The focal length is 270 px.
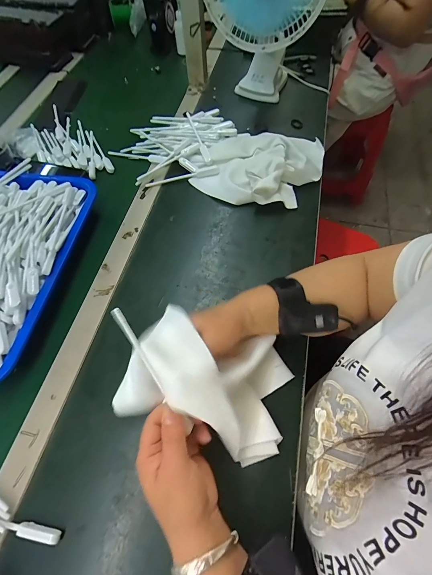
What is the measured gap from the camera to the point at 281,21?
532 millimetres

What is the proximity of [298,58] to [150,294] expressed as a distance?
0.71 m

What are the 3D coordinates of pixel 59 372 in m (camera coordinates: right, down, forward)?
(-0.213, 0.116, 0.372)

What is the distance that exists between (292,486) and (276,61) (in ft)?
2.52

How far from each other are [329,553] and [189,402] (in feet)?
0.54

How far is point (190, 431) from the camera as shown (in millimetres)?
275

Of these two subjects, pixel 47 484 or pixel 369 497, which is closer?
pixel 369 497

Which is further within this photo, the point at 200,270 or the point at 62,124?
the point at 62,124

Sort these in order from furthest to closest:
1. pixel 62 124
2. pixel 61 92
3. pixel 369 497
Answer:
pixel 61 92 → pixel 62 124 → pixel 369 497

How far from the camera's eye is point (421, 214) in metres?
1.40

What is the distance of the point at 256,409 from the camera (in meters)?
0.33

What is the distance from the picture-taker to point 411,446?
0.688ft

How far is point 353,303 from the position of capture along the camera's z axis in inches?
14.02

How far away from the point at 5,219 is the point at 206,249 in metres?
0.32

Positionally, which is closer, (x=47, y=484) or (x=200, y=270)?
(x=47, y=484)

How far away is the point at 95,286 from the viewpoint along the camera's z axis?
43.1cm

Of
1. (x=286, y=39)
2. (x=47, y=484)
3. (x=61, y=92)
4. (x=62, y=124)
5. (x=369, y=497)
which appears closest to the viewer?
(x=369, y=497)

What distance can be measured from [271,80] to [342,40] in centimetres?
56.3

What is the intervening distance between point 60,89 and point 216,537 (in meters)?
0.97

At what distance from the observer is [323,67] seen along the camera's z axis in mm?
663

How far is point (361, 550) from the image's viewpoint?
19.8cm

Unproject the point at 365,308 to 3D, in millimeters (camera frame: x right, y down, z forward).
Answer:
(194, 27, 357)

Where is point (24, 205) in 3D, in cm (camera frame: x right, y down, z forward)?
(-31.6, -13.6, 45.3)
